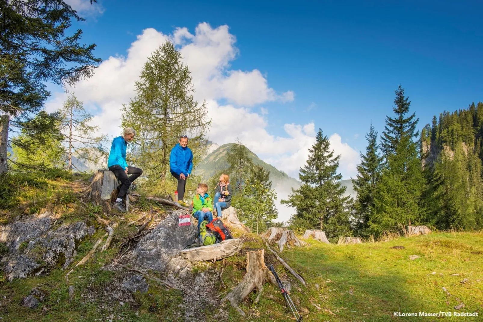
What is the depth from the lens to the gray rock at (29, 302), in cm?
440.2
